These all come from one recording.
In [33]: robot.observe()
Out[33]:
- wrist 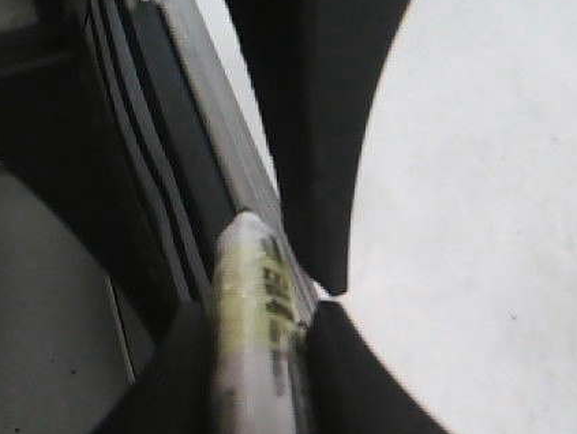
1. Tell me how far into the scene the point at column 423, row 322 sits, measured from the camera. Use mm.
That's 271 millimetres.
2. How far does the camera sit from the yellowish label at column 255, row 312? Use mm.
Depth: 108 millimetres.
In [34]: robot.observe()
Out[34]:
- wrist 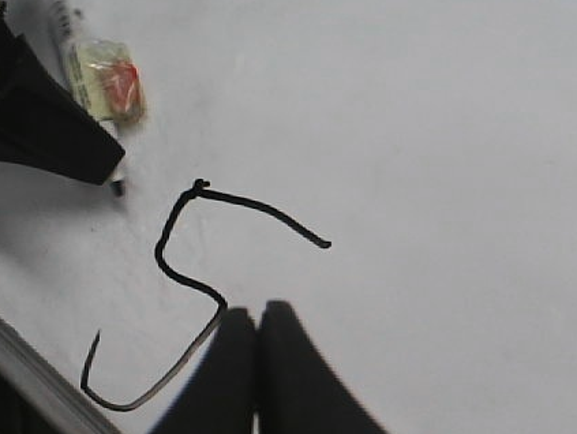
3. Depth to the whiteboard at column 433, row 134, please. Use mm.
I'd estimate 294 millimetres.
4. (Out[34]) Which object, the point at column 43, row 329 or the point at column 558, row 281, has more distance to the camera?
The more distant is the point at column 43, row 329.
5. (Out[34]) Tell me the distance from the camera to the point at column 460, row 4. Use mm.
I'd say 297 millimetres.
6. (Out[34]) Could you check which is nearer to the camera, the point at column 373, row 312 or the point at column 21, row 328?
The point at column 373, row 312 is in front.
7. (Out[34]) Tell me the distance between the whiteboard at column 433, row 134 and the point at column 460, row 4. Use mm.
About 60 millimetres apart.
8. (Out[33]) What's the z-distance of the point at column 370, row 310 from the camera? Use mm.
281 millimetres, roughly.
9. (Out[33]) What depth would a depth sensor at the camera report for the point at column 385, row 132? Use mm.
Looks like 300 millimetres.
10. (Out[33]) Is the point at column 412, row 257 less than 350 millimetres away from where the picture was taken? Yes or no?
yes
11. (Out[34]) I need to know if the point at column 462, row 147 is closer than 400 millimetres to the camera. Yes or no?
yes
